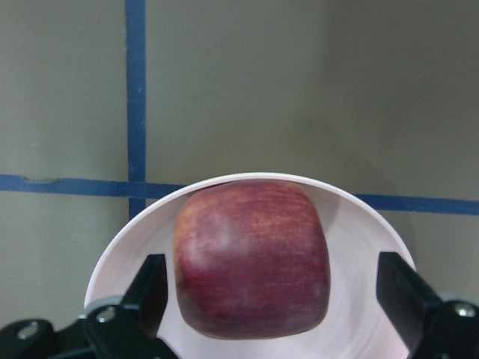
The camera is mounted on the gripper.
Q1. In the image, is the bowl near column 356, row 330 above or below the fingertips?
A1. Below.

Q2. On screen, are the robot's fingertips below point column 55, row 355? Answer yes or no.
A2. No.

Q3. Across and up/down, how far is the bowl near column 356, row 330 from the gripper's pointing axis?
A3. Right by 6.2cm, down by 7.9cm.

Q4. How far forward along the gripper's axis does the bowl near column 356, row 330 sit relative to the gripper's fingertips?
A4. 6.3cm.

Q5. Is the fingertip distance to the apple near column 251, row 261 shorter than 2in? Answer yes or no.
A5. Yes.

